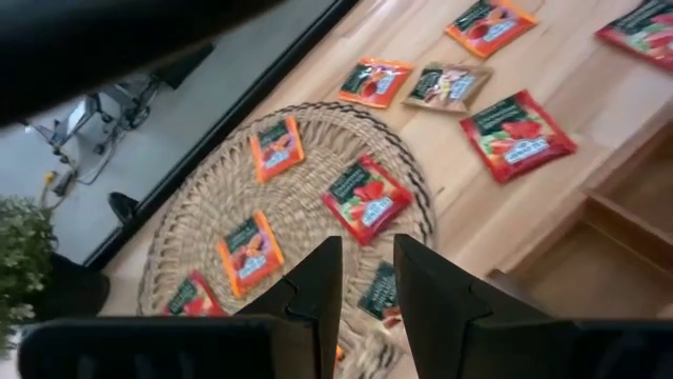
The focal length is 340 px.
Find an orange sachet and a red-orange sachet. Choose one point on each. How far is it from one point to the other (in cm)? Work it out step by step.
Orange sachet: pixel (277, 147), depth ≈ 41.4 cm
Red-orange sachet: pixel (376, 77), depth ≈ 40.1 cm
Offset in the image plane ≈ 14.5 cm
Depth offset = 41.4 - 40.1 = 1.3 cm
Total distance = √(offset in the image plane² + depth offset²) = √(14.5² + 1.3²) = 14.6 cm
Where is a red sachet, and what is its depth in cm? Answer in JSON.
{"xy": [517, 138], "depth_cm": 28.8}
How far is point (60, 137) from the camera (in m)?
2.854
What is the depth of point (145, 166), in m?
2.280
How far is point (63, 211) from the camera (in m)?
2.528
